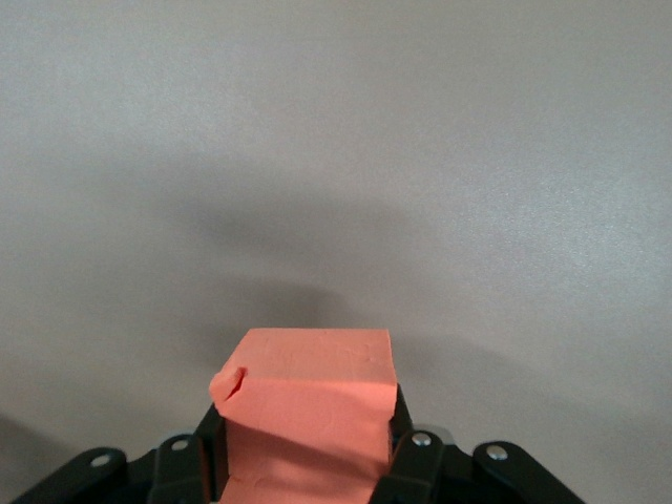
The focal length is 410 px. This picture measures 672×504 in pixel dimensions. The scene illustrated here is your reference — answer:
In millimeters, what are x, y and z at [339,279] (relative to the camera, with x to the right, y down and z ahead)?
(1, 17, 259)

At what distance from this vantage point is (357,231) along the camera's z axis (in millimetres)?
254

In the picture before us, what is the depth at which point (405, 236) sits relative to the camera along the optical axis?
249mm

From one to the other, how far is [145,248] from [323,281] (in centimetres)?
12.7

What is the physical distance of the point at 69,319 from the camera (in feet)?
0.963

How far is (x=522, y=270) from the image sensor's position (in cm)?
24.0

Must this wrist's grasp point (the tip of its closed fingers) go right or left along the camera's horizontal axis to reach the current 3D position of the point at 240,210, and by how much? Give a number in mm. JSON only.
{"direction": "left", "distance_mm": 53}

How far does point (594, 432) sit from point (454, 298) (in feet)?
0.380

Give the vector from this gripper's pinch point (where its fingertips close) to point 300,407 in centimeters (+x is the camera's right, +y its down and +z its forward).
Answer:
(-0.1, -1.2, -3.9)

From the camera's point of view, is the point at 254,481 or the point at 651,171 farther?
the point at 651,171

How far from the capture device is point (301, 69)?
249 millimetres

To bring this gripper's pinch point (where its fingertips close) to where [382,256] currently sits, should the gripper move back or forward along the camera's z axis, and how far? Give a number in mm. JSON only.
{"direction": "forward", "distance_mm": 89}

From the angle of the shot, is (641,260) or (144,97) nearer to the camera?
(641,260)

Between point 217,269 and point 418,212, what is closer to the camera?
point 418,212

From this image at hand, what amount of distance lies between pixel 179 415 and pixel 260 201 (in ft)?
0.537

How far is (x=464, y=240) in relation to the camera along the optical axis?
0.244m

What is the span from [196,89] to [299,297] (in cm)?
15.0

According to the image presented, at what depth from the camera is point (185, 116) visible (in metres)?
0.264

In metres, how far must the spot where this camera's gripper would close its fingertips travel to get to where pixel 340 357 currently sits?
0.038

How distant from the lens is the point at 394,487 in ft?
0.286

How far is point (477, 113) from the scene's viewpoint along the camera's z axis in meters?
0.235

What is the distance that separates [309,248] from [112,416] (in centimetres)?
19.5

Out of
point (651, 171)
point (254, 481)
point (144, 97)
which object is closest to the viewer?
point (254, 481)

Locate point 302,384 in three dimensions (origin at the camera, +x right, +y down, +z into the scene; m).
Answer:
(-0.011, 0.040, 0.124)

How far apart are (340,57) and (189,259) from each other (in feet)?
0.533

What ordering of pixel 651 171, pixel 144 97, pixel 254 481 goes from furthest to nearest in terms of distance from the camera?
pixel 144 97 > pixel 651 171 > pixel 254 481

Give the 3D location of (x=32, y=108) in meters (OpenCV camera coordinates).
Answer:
(-0.215, -0.102, 0.282)
